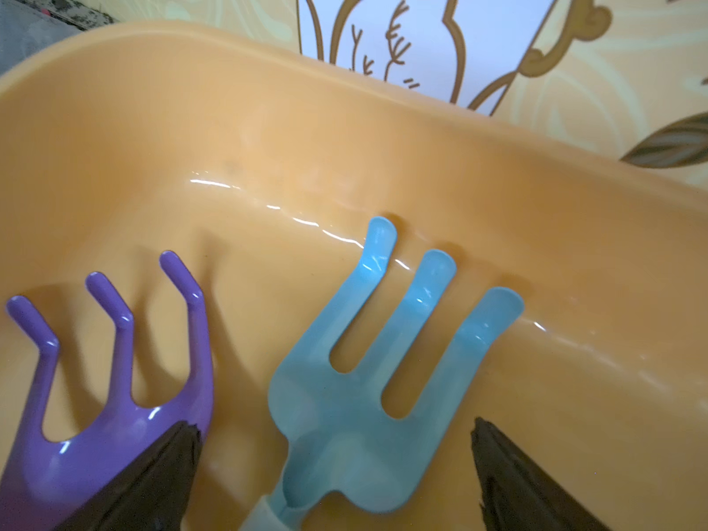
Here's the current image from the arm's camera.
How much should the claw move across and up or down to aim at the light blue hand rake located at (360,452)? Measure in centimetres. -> Right by 1.3cm, down by 2.1cm.
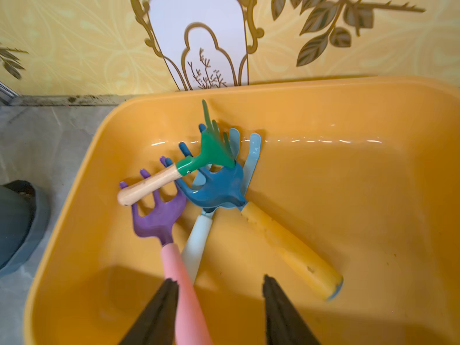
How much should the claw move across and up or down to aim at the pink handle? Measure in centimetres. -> Left by 1.5cm, down by 7.0cm.
